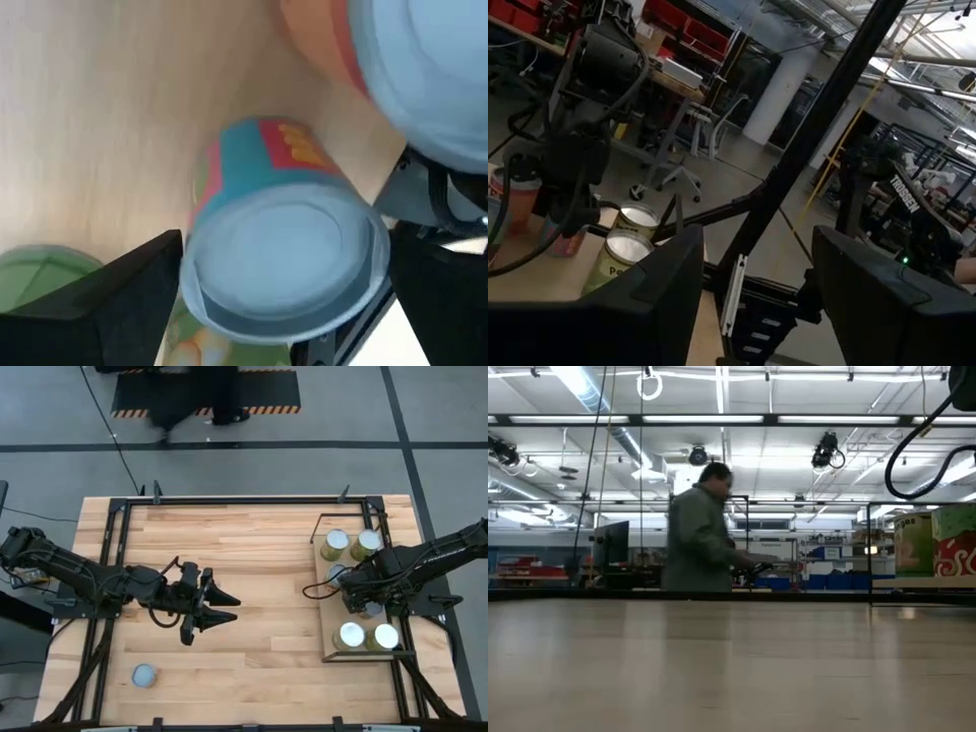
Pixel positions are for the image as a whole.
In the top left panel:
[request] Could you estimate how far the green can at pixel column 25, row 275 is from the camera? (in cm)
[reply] Roughly 14.0 centimetres
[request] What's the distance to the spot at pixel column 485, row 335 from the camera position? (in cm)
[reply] Roughly 6.4 centimetres
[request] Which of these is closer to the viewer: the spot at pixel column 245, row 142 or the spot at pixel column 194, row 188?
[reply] The spot at pixel column 245, row 142
